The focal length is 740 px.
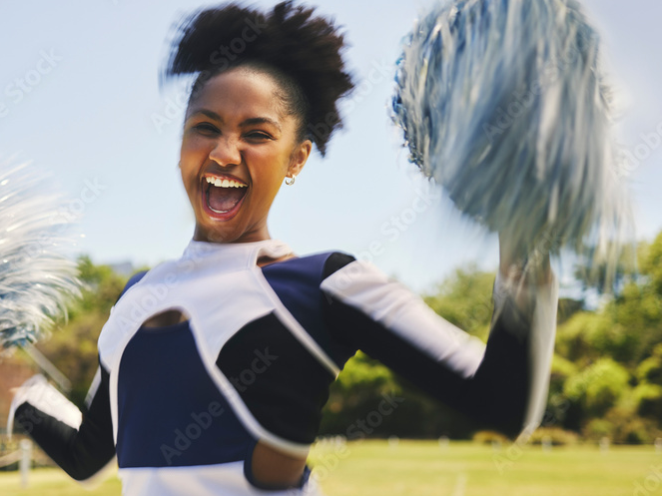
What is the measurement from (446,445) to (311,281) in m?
41.2

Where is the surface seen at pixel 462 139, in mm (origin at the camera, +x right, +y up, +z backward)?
(180, 150, -1048)

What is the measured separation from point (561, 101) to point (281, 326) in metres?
0.53

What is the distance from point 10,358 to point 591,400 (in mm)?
44049

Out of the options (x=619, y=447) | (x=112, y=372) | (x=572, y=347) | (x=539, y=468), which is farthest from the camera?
(x=572, y=347)

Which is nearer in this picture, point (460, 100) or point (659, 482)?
point (460, 100)

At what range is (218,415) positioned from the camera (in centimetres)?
118

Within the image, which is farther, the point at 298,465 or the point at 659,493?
the point at 659,493

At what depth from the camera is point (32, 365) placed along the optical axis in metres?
2.15

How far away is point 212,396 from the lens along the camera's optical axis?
3.89 feet

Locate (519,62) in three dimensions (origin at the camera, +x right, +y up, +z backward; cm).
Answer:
(25, 25, -104)

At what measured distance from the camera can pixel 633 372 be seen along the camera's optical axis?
4672 centimetres

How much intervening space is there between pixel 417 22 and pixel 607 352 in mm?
51481

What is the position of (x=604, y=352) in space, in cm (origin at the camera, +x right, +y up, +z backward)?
(1758, -681, -4935)

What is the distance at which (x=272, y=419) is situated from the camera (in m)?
1.16

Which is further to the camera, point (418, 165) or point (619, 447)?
point (619, 447)

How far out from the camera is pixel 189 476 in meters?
1.15

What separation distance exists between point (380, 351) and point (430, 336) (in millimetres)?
90

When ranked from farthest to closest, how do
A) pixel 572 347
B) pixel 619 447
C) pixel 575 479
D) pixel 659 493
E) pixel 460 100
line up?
pixel 572 347 > pixel 619 447 > pixel 575 479 > pixel 659 493 > pixel 460 100

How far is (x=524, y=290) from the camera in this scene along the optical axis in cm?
104

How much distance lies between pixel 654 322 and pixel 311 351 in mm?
54061

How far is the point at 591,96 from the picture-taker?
41.4 inches

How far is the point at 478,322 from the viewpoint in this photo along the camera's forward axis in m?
1.38
